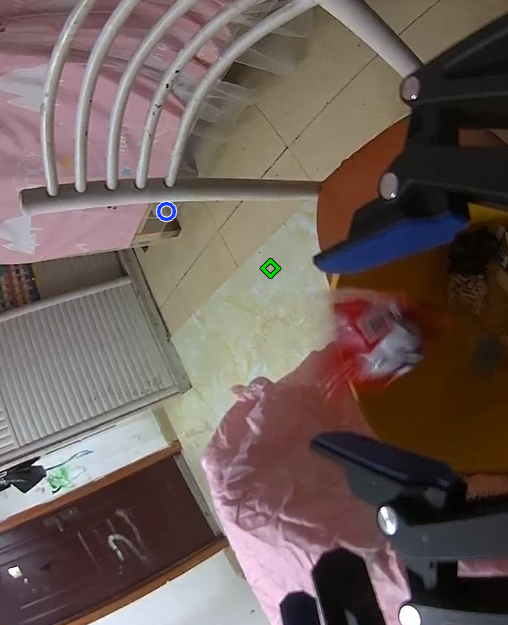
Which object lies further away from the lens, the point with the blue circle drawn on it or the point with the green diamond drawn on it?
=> the point with the blue circle drawn on it
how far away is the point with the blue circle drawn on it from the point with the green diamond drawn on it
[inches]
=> 25in
